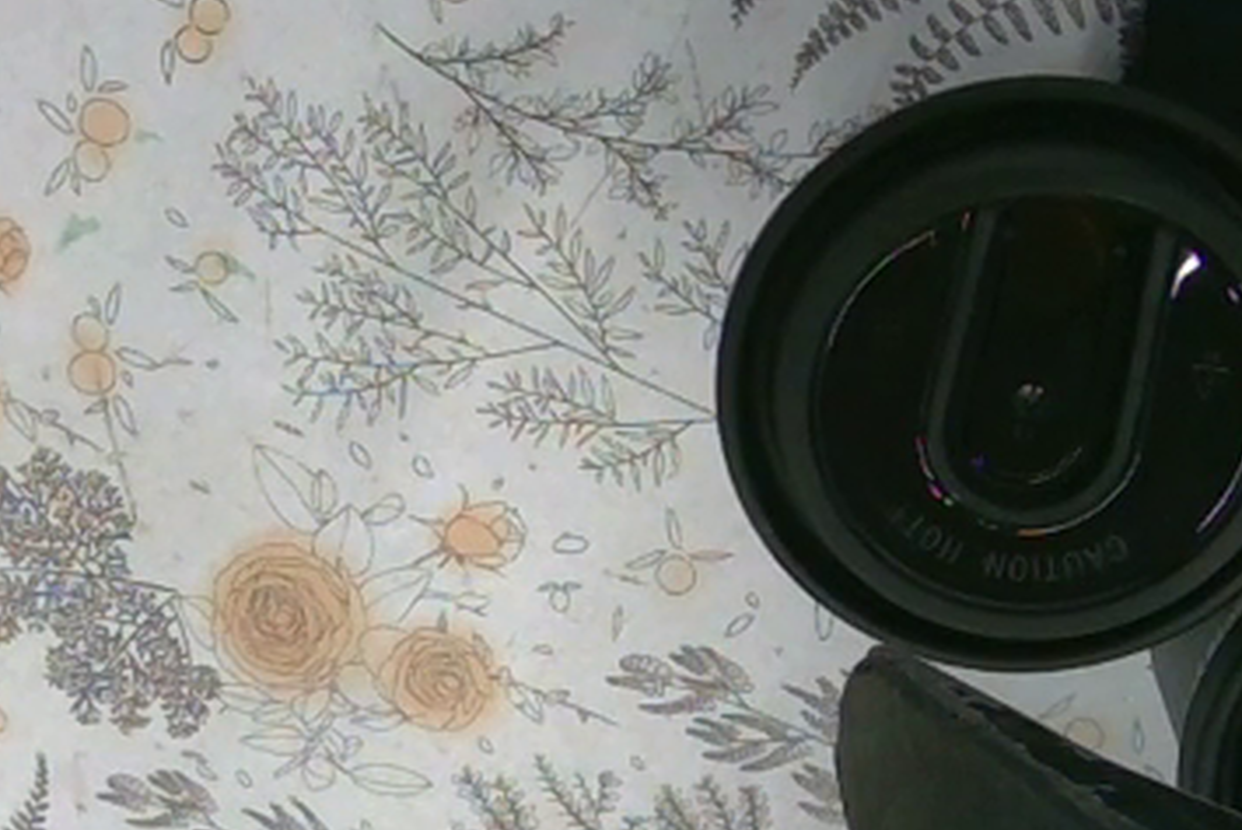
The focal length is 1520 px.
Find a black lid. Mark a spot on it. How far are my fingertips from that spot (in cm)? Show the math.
Where the fingertips would meet: at (401, 677), depth ≈ 14.9 cm
Black lid: at (1040, 330), depth ≈ 21.2 cm
Forward = object depth - fingertip depth = 21.2 - 14.9 = 6.3 cm
Right of the fingertips ≈ 8.9 cm
Down from the fingertips ≈ -4.1 cm
Total distance = √(forward² + right² + down²) = √(6.3² + 8.9² + (-4.1)²) = 11.6 cm
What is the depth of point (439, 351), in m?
0.36
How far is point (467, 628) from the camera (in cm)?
37.2
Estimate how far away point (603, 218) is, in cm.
34.1
